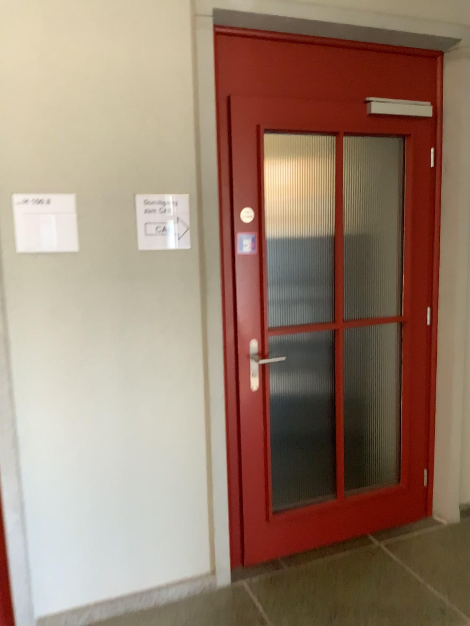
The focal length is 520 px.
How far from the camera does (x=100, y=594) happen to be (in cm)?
215

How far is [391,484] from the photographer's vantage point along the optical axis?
2.81 m

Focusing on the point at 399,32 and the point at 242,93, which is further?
the point at 399,32

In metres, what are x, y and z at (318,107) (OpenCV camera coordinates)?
(0.38, -0.89, 2.34)

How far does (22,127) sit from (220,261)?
0.90 meters

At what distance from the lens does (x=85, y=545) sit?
2.12 meters

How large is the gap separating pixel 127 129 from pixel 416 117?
1.39 meters

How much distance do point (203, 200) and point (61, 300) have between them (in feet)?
2.22

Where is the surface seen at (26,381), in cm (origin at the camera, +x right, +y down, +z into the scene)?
(-77, 28, 196)

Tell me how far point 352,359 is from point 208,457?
1.09 m

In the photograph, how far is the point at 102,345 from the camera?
206 centimetres

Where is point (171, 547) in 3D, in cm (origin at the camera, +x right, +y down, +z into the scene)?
(-27, 104, 226)

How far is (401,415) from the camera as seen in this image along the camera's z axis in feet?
9.10

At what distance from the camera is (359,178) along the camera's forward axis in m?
2.87

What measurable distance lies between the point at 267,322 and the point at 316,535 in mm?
1073

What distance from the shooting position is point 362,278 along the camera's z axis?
9.73ft

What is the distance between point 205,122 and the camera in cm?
206

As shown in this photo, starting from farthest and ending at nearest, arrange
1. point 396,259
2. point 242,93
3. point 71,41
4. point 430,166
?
point 396,259 > point 430,166 > point 242,93 > point 71,41

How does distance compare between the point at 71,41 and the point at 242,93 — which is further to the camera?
the point at 242,93

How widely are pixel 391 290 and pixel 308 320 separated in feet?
1.77

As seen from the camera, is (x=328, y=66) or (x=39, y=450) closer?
(x=39, y=450)

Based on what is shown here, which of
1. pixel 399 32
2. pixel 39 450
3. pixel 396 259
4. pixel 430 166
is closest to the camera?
pixel 39 450

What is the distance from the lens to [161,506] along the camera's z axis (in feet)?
7.29
